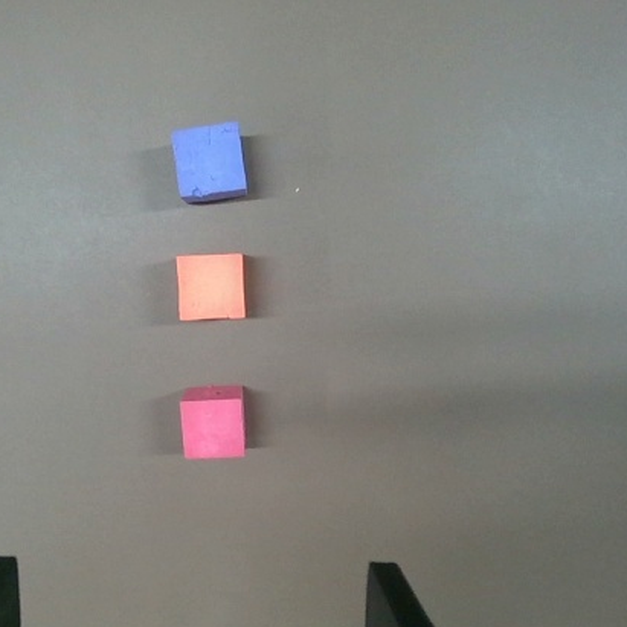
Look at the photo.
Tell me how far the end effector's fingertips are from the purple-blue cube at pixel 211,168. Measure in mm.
About 444 mm.

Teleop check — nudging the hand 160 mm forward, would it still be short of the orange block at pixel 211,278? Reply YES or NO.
YES.

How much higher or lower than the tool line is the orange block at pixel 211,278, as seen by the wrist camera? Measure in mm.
Jog 115 mm up.

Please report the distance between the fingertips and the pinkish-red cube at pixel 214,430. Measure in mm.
The fingertips are 415 mm from the pinkish-red cube at pixel 214,430.

